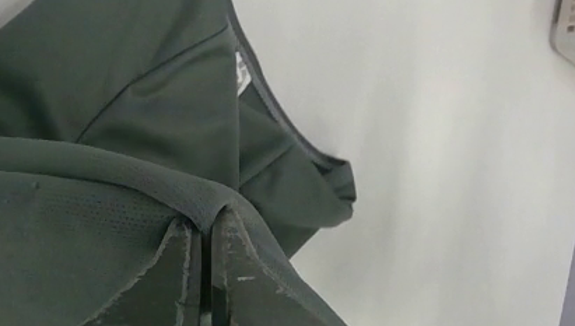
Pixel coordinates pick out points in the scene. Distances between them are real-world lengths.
* **the spot at pixel (389, 14) / the spot at pixel (116, 65) distance:** 228 mm
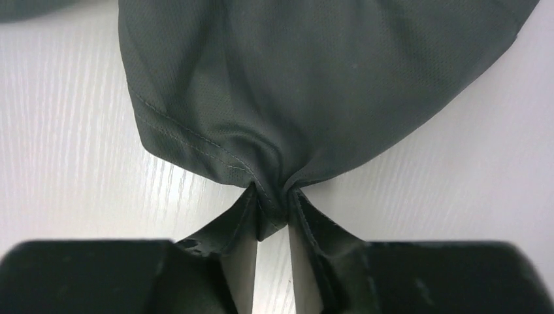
* **the spot at pixel (202, 279) / the spot at pixel (47, 65) distance:** 156 mm
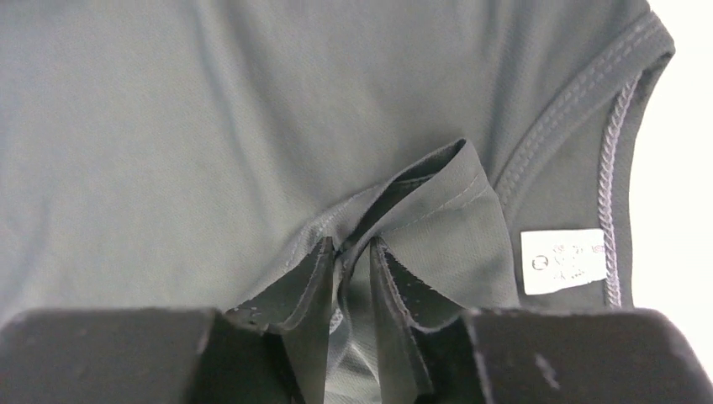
* **the spot at pixel (35, 139) / the spot at pixel (161, 166) distance:** 74 mm
